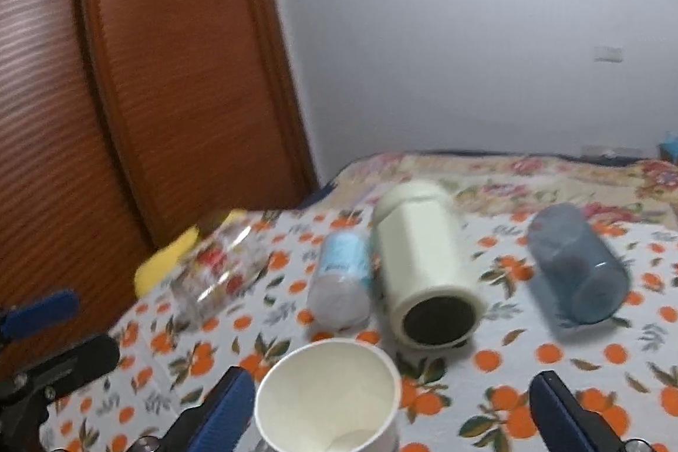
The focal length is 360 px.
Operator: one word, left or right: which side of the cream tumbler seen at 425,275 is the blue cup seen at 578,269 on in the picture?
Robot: right
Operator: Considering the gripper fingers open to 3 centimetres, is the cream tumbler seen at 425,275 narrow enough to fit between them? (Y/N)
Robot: N
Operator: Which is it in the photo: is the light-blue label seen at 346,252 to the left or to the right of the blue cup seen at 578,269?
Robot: left
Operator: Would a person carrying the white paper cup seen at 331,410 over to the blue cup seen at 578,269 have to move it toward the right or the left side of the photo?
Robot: right
